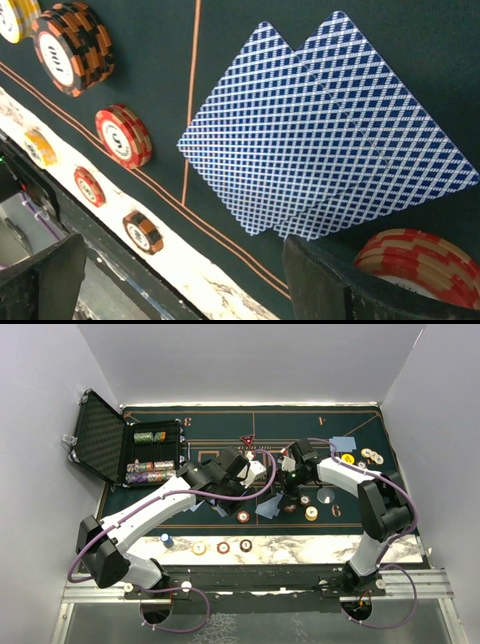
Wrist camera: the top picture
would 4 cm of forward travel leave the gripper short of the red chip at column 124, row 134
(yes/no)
Yes.
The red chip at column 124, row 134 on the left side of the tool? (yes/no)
Yes.
